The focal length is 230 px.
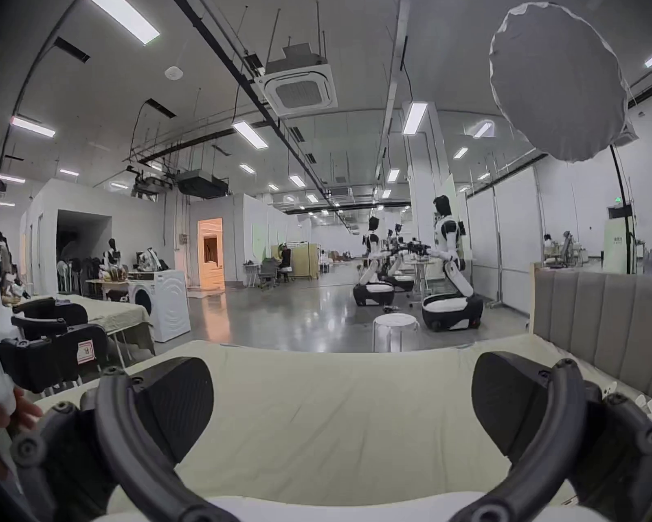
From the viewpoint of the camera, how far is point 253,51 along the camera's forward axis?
3260 millimetres

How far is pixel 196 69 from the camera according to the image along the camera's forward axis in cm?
346.5

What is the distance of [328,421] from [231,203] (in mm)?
7939

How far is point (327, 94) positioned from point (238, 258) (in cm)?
594.4

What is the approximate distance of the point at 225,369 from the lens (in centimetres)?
93.1

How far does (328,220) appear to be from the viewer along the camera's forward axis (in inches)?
339.05

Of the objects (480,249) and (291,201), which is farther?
(291,201)

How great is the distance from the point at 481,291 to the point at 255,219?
7.292 metres

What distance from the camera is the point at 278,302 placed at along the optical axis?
200.54 inches

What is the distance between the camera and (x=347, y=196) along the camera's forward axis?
29.826 feet

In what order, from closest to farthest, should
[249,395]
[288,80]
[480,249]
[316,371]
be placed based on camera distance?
[249,395], [316,371], [288,80], [480,249]

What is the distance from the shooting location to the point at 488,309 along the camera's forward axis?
113.32 inches

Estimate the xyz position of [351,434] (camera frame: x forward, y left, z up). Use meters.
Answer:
(0.524, -0.063, -0.478)

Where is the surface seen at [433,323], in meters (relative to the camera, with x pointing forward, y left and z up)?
(2.405, -1.210, -0.726)

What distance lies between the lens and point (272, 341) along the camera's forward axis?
265.1cm

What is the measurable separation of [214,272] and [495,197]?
27.661 ft

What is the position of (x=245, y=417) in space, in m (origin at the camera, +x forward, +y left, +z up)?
(0.595, 0.256, -0.490)

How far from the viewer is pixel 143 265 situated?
2.324 meters

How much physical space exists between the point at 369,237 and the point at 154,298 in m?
3.373

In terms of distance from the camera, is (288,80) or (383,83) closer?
(288,80)

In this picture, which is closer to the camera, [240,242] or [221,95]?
[221,95]

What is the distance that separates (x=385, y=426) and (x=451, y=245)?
2220mm

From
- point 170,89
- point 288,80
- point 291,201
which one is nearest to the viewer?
point 288,80
